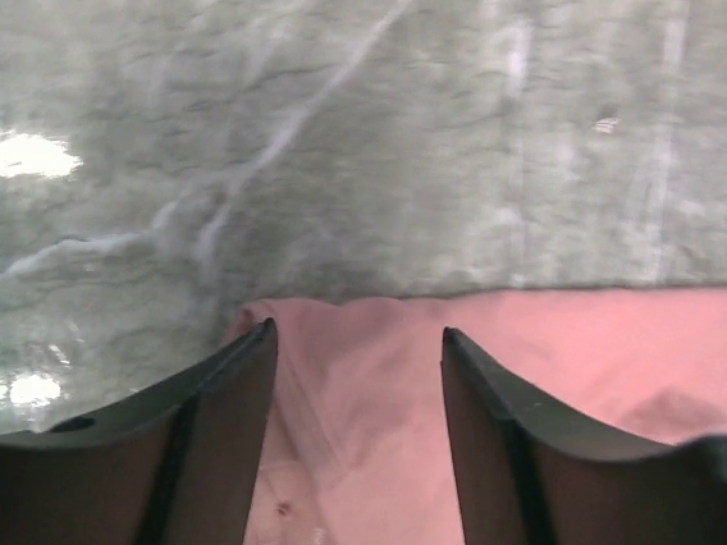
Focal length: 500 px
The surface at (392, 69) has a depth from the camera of 18.6 cm.
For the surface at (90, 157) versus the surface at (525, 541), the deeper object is the surface at (90, 157).
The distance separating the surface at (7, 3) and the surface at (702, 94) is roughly 30.4 cm.
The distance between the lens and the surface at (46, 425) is 16.4 cm.
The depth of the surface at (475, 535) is 9.9 cm.
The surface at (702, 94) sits 26.0 cm from the camera.
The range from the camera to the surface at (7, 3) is 13.7 cm.
